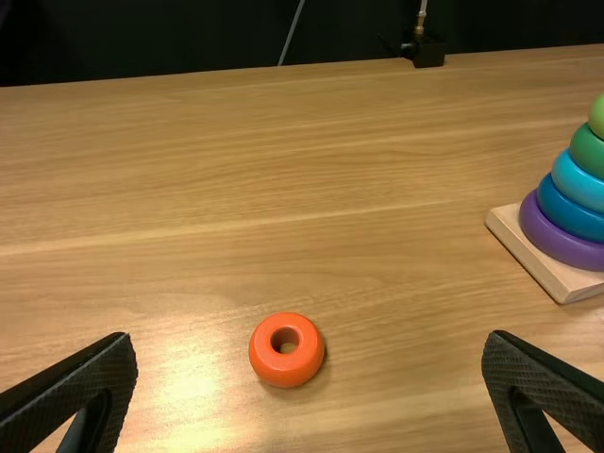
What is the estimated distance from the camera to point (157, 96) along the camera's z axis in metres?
0.500

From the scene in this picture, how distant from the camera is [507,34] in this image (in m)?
0.640

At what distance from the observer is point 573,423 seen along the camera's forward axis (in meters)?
0.057

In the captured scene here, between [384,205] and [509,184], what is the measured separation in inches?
4.88

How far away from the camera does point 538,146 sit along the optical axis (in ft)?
1.277

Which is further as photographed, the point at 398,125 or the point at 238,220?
the point at 398,125

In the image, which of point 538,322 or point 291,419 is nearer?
point 291,419

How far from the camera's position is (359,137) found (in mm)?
410

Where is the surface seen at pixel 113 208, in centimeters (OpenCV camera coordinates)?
(-17.3, -1.5, 33.1)

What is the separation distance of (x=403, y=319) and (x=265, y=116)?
307 millimetres

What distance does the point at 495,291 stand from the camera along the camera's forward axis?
0.256 metres

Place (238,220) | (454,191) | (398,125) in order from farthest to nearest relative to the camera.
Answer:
(398,125)
(454,191)
(238,220)

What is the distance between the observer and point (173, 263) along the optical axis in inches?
11.06

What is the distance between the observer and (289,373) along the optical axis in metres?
0.198

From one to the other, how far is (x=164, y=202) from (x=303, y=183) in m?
0.128

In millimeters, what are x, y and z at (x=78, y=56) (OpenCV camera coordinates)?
(-356, -265, 574)

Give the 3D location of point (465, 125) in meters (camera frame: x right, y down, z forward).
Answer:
(0.186, -0.114, 0.425)

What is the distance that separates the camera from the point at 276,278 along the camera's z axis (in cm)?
26.8

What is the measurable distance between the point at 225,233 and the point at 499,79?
1.500 ft

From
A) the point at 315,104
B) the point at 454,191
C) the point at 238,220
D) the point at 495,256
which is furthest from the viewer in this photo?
the point at 315,104

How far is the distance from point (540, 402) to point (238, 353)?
189mm

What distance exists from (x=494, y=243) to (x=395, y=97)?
266mm
